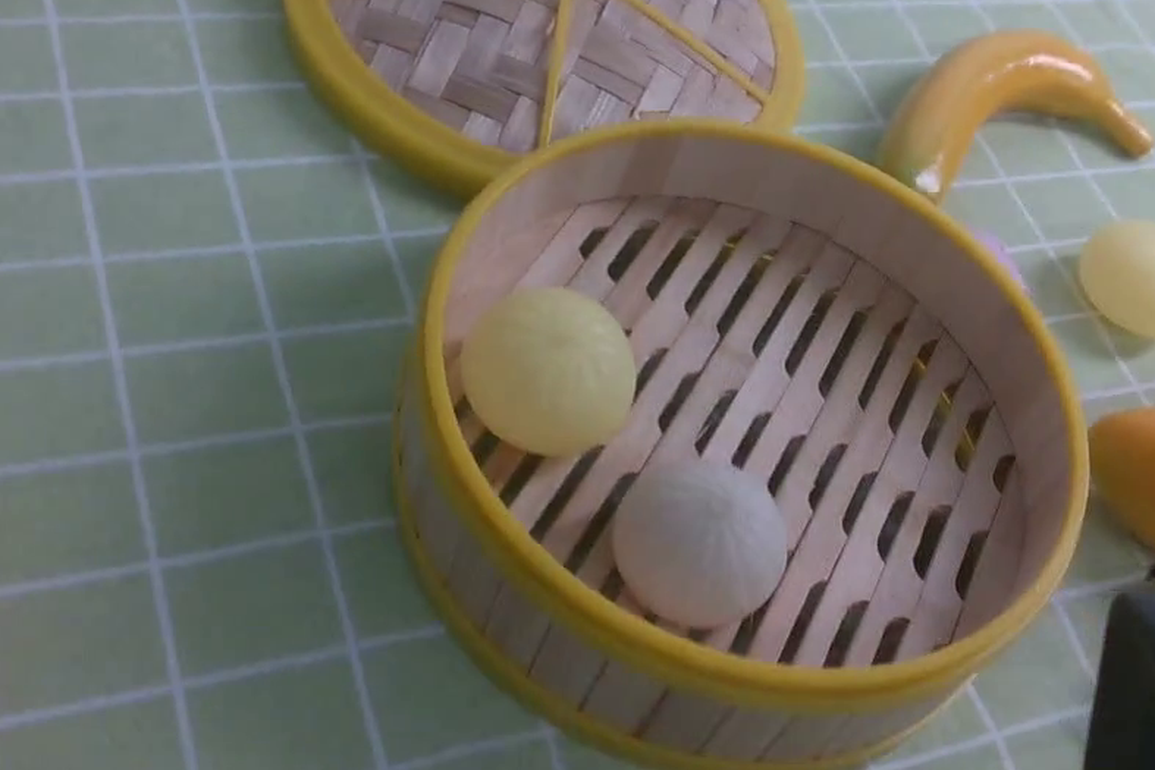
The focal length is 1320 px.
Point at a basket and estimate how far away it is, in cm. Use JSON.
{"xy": [849, 357], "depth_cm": 49.0}
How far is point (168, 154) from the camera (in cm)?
48.0
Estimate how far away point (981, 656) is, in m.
0.376
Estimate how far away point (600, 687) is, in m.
0.364
